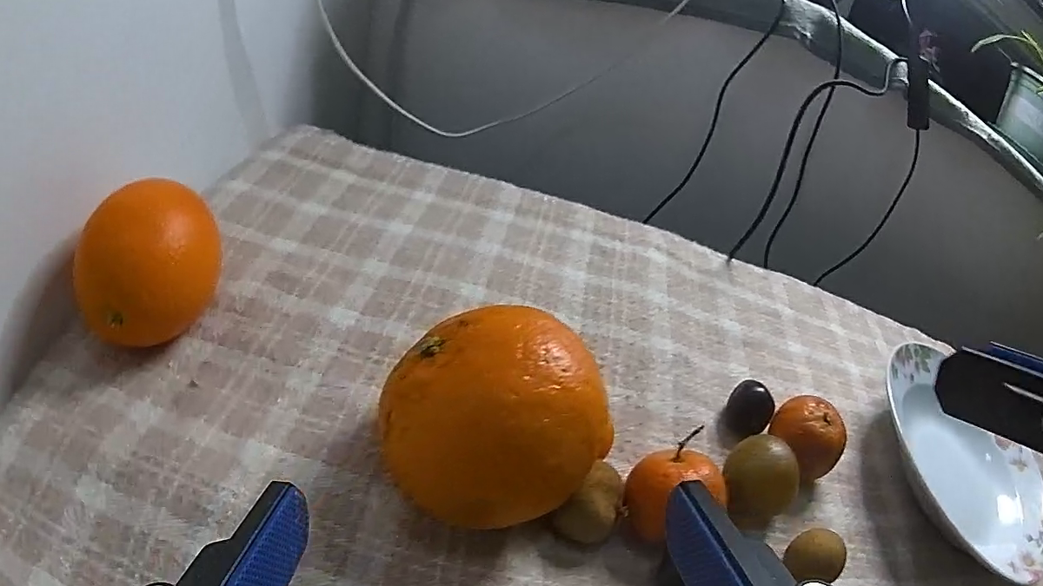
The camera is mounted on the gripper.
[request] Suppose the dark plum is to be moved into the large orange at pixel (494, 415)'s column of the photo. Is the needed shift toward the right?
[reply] no
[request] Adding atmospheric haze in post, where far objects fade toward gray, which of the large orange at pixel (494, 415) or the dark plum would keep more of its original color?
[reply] the large orange
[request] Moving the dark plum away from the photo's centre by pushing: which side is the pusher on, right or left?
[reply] left
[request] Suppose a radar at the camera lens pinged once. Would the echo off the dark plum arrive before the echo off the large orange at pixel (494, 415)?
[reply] no
